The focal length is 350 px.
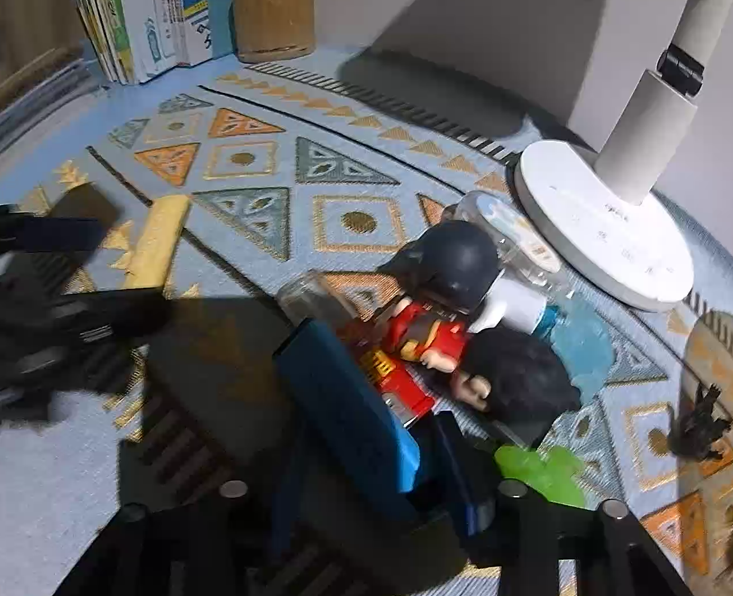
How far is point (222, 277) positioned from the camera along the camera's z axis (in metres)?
0.159

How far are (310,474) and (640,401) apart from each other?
0.165 meters

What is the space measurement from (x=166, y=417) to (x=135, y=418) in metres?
0.015

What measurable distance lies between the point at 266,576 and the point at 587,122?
15.33 inches

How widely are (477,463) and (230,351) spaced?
0.342ft

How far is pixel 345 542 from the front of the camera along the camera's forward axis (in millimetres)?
100

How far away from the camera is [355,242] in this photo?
0.176 meters

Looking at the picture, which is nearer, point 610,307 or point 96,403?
point 96,403

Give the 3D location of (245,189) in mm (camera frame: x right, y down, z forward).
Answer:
(-72, -66, 196)

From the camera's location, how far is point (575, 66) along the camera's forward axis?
8.80 inches

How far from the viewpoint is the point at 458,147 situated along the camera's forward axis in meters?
0.240

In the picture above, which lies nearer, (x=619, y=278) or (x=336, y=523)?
(x=336, y=523)

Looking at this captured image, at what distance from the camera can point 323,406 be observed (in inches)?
4.44

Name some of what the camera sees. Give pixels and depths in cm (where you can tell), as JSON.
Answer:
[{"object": "pencil cup", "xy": [275, 10]}, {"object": "blue box", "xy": [353, 412], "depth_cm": 10.6}, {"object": "dark helmet", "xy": [459, 260], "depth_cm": 13.3}, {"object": "green toy", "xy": [542, 469], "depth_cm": 9.7}]

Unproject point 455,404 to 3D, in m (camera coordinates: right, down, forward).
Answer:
(0.035, 0.041, 0.131)

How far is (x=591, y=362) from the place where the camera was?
0.121 m

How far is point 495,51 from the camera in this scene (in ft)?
0.869

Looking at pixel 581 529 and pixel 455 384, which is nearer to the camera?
pixel 581 529
